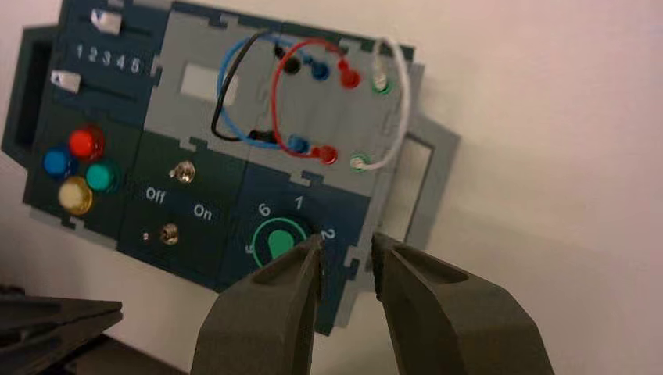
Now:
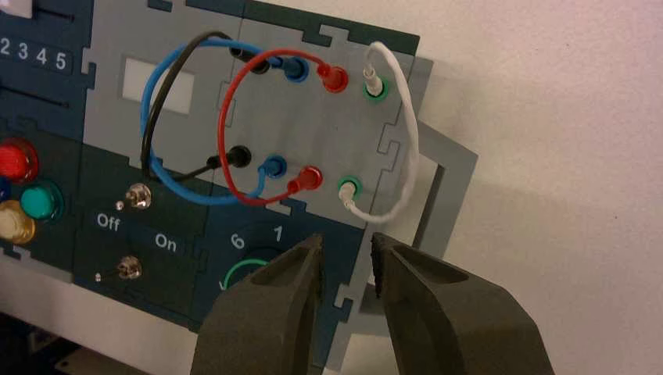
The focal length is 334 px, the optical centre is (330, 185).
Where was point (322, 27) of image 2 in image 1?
[341, 41]
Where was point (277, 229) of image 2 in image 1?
[298, 198]
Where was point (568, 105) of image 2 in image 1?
[538, 113]
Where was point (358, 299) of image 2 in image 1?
[364, 260]
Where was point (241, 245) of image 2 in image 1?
[267, 213]
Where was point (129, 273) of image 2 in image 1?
[168, 239]
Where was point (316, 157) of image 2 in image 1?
[332, 139]
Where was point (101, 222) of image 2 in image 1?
[149, 195]
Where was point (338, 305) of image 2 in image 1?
[347, 264]
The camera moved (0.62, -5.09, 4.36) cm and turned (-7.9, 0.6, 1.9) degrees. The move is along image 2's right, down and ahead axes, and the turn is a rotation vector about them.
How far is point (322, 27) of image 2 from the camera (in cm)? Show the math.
In image 1: (341, 41)
Lens distortion: small
Corrected for the turn = (341, 41) rotated by (7.9, -0.6, -1.9) degrees = (332, -18)
Disparity in y = -18 − 27 = -45 px
Pixels from centre = -18 − 185 = -203 px
Depth = (focal length × move down − pixels from centre × move ahead) / disparity = (334 × (-5.09) − (-203) × 4.36) / (-45) = (-1700.06 − (-885.08)) / (-45) = -814.98 / (-45) = 18.1 cm
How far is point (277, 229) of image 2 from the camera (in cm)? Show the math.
In image 1: (298, 198)
Lens distortion: small
Corrected for the turn = (298, 198) rotated by (7.9, -0.6, -1.9) degrees = (294, 153)
Disparity in y = 153 − 229 = -76 px
Pixels from centre = 153 − 185 = -32 px
Depth = (focal length × move down − pixels from centre × move ahead) / disparity = (334 × (-5.09) − (-32) × 4.36) / (-76) = (-1700.06 − (-139.52)) / (-76) = -1560.54 / (-76) = 20.5 cm
